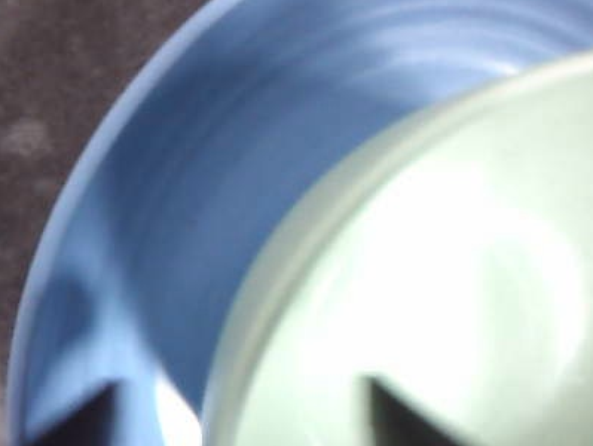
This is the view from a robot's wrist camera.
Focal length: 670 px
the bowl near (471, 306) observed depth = 16 centimeters
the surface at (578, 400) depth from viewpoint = 17 centimeters
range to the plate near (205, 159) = 14 centimeters
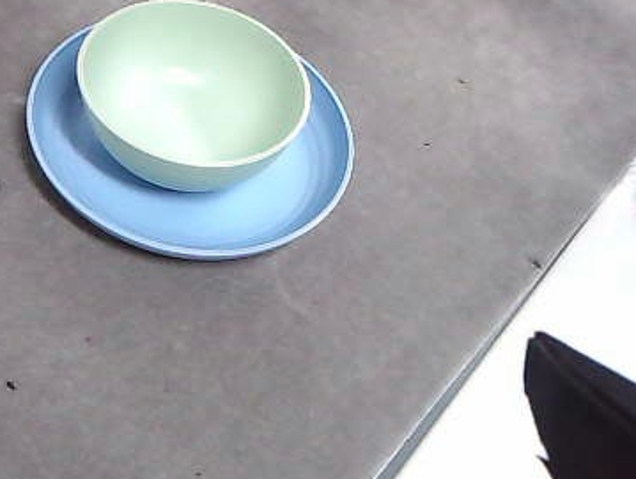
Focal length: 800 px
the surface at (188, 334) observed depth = 42 centimeters
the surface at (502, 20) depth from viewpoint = 68 centimeters
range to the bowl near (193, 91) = 51 centimeters
